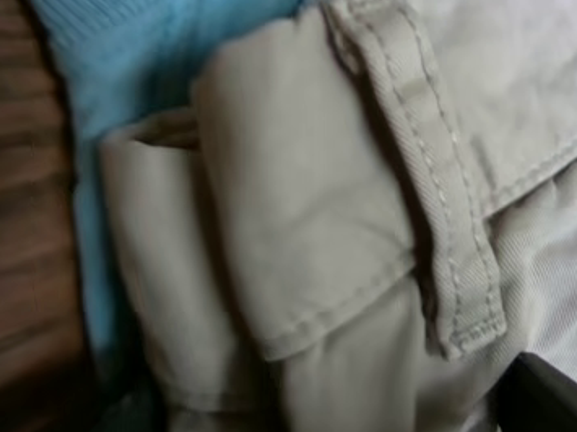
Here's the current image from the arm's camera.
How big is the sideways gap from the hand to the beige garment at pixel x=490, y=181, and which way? Should be 2.2 cm right.
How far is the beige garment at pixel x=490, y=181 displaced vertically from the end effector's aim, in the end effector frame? It's 4.0 cm up.
